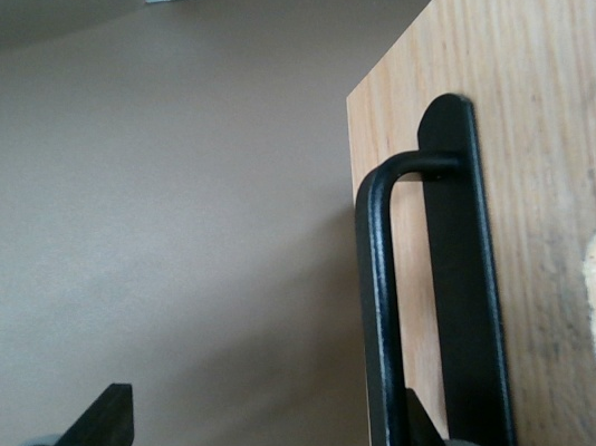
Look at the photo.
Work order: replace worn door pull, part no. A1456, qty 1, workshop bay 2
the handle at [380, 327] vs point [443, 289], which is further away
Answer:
Point [443, 289].
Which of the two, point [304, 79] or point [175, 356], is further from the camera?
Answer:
Point [304, 79].
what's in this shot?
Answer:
A black metal pull handle on a backplate is mounted on a light wood panel, with a plain greyish surface behind it and parts of a gripper at the bottom edge.
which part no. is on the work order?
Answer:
A1456
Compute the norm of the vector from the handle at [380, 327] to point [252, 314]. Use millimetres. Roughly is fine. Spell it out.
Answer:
Two hundred fifty-eight millimetres.
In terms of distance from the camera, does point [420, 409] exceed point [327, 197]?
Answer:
No.
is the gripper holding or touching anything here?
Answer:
A dark fingertip is right by the lower part of the black handle, but I can't tell if it's actually touching it.
